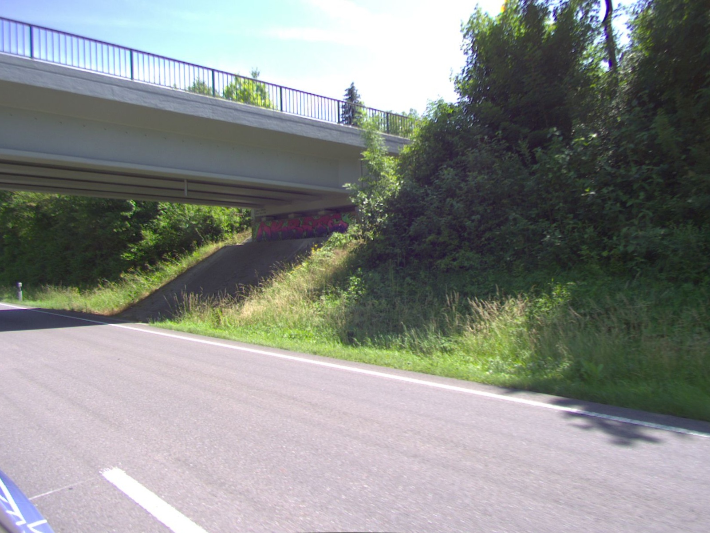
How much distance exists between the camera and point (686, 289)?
8287 millimetres

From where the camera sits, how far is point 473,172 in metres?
13.5

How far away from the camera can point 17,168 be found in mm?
14504

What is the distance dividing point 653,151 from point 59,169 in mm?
17957

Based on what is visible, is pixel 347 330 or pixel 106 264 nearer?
pixel 347 330

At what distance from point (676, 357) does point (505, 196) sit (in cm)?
698

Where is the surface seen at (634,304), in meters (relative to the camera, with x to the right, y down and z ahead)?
(5.34, 0.70, 8.49)

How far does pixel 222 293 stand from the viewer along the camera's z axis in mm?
18755

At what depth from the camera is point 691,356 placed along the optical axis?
5.75 meters

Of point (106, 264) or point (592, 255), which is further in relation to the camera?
point (106, 264)

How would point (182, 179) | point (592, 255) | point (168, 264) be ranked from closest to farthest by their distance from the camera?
point (592, 255), point (182, 179), point (168, 264)

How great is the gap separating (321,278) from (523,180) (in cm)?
681

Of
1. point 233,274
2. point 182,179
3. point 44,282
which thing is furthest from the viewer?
point 44,282

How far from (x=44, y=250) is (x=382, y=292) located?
34.3 meters

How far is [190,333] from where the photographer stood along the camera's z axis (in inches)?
450

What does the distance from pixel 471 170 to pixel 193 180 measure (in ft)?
32.0

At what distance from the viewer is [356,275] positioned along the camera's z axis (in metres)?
13.5

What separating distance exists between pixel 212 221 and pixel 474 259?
19083 mm

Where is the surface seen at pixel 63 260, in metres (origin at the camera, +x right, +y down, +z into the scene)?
(-22.08, -0.44, 33.43)

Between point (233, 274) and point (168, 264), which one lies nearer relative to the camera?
point (233, 274)

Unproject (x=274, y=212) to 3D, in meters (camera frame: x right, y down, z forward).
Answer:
(-4.23, -2.76, 23.35)

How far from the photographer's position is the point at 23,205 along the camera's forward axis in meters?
33.7

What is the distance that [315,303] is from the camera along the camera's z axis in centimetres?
1337
